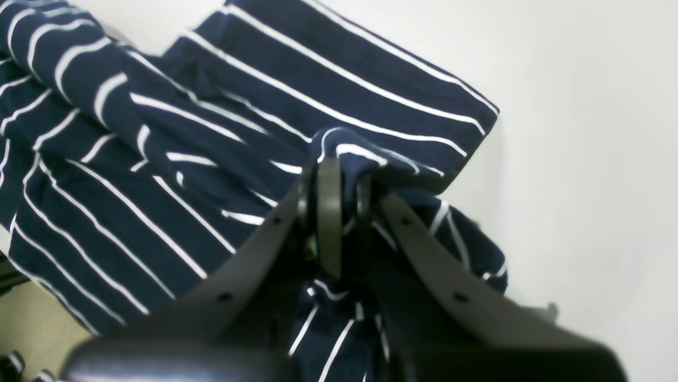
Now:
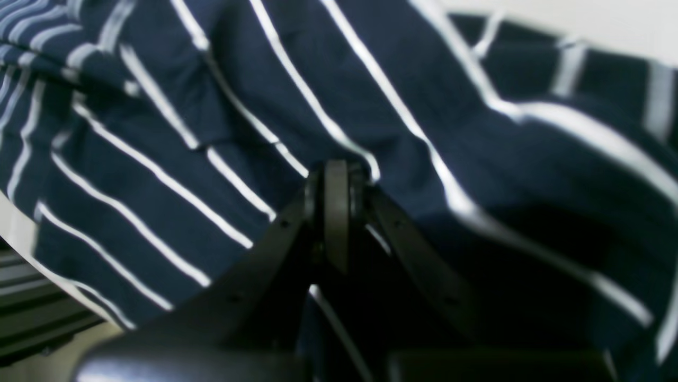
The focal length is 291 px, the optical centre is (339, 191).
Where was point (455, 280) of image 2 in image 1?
on the gripper
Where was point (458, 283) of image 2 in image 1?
on the gripper
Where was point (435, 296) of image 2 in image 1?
on the gripper
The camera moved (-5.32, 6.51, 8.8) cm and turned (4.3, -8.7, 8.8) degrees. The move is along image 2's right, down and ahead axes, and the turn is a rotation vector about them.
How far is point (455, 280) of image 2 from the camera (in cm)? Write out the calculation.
Match in image 1: it moves with the camera, so can't triangulate
Depth: about 6.3 cm
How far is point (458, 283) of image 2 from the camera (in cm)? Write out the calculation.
Match in image 1: it moves with the camera, so can't triangulate
Depth: about 6.3 cm
